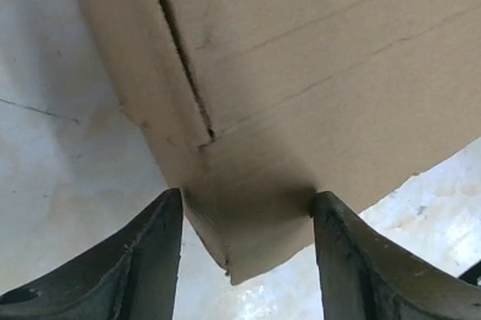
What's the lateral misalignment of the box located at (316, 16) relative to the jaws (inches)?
0.6 inches to the right
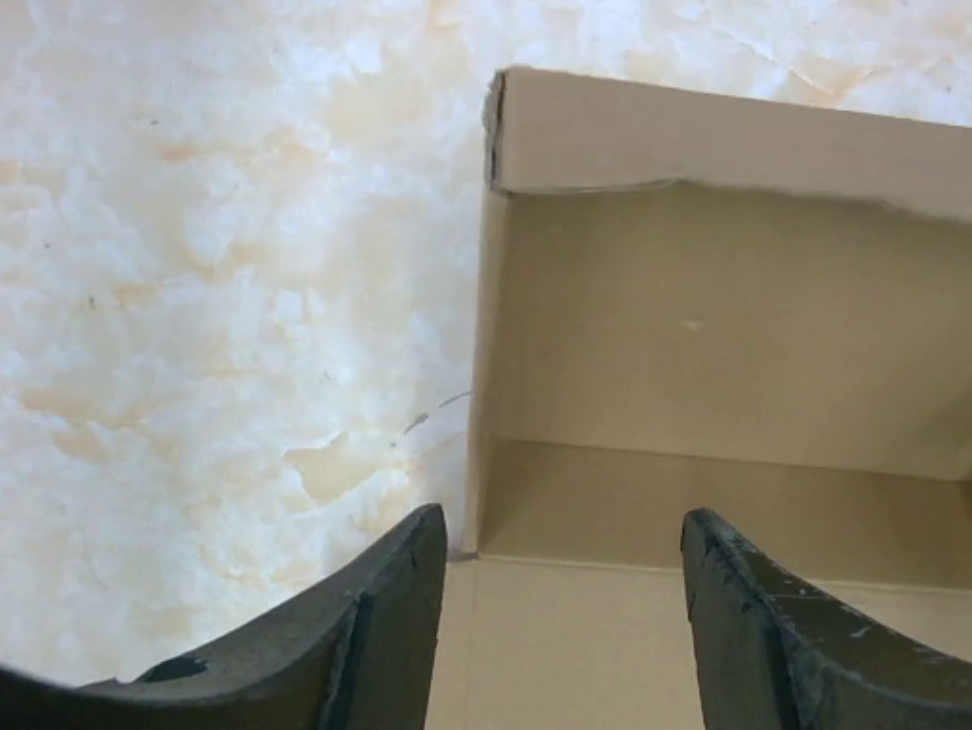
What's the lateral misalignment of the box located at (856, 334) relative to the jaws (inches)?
4.3 inches to the right
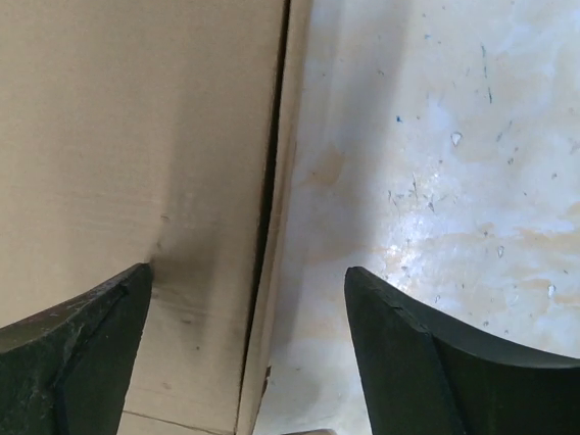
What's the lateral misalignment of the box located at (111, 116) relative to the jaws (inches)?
1.9 inches to the left
